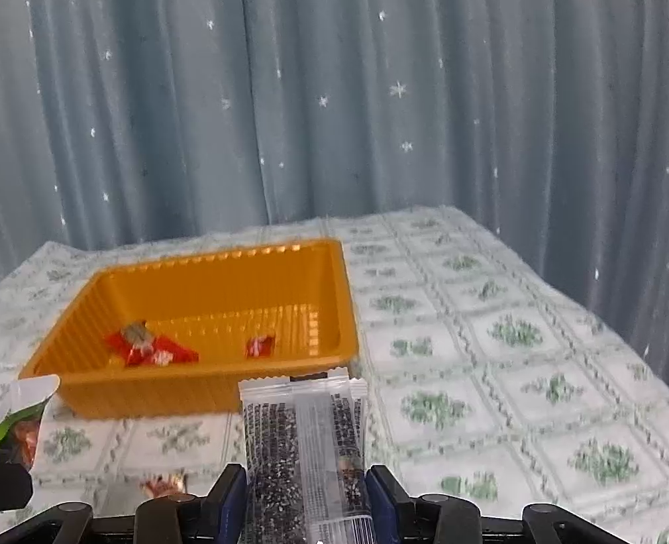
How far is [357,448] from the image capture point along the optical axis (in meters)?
0.138

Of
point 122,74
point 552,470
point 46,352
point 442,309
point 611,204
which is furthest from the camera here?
point 611,204

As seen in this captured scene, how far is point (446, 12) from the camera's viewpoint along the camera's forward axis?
0.771m

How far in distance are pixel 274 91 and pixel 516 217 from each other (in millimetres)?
544

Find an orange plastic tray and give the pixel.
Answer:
[189, 393]

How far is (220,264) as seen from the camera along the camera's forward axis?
0.517 meters

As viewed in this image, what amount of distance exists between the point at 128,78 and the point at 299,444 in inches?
34.22

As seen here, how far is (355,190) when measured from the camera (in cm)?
92.7

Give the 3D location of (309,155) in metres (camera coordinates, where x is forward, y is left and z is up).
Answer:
(0.896, 0.043, 0.216)

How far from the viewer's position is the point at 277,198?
0.880m

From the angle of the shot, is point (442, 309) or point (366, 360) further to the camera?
point (442, 309)

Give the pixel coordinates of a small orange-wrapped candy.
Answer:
(165, 484)

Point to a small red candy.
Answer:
(259, 345)

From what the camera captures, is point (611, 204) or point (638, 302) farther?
point (638, 302)

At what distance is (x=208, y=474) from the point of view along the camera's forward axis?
0.317 meters

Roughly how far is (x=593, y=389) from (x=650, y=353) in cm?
104.4

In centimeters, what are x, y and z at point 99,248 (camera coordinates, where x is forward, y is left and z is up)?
(89.4, 45.5, 5.8)

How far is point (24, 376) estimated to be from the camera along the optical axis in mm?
340

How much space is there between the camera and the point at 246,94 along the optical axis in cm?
80.1

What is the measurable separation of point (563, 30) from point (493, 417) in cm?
82.1
